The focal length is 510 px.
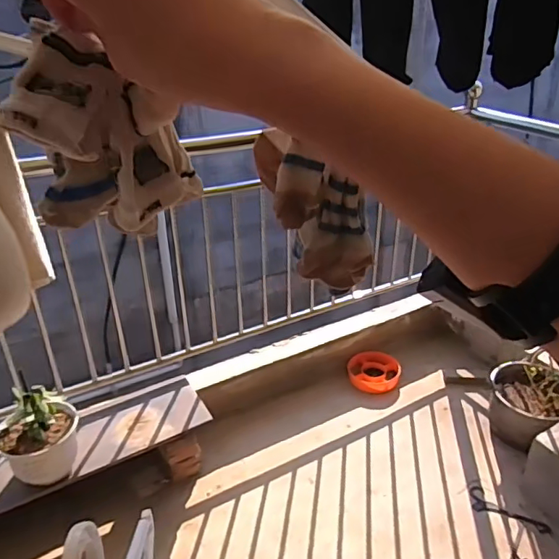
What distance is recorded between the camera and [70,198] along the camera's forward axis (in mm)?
348

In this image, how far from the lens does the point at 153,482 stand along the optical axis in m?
2.04

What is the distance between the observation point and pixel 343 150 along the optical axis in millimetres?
216

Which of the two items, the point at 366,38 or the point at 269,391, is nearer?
the point at 366,38

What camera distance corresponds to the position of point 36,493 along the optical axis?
1759 mm

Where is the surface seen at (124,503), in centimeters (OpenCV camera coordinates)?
(-57.7, 83.9, 200.1)

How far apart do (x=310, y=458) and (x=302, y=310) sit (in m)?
0.66

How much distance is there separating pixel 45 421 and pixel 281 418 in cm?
102.4

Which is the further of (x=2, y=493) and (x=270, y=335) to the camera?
(x=270, y=335)

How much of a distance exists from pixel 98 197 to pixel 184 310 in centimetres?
184.4

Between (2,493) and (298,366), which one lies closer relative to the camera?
(2,493)

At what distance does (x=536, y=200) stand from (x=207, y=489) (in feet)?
6.87

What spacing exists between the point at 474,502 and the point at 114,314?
1.54 m

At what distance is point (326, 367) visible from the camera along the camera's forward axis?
245.8 cm

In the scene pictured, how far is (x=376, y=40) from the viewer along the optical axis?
645mm

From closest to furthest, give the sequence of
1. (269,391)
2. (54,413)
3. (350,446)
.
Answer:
(54,413) < (350,446) < (269,391)

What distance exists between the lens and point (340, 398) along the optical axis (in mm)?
2424

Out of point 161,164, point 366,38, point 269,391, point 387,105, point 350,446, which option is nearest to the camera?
point 387,105

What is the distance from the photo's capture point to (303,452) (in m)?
2.14

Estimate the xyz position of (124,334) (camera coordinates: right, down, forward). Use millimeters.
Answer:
(-610, 216, 2109)

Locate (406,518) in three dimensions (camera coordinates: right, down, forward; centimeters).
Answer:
(45.7, 85.4, 182.8)

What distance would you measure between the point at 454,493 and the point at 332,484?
0.46m

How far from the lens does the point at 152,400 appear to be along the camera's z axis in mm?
2070
